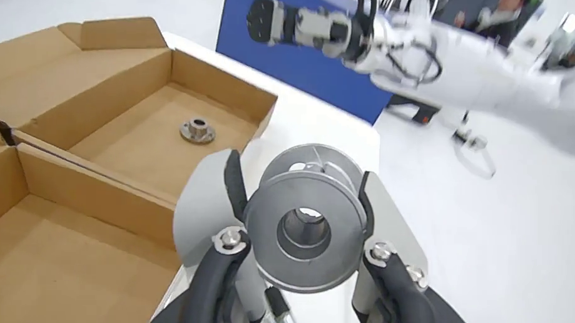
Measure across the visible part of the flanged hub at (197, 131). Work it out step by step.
Actual size: about 5.4 cm
Opposite edges: (180, 131), (214, 131)
Apparent size = 214 - 180 = 34 px
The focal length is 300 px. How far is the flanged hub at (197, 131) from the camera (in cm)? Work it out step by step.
Distance = focal length * actual size / apparent size = 300 * 5.4 / 34 = 47.6 cm
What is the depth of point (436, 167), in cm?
221.5
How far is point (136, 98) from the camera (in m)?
0.485
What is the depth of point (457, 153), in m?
2.491
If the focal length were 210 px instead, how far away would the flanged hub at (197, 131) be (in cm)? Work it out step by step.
Distance = focal length * actual size / apparent size = 210 * 5.4 / 34 = 33.4 cm
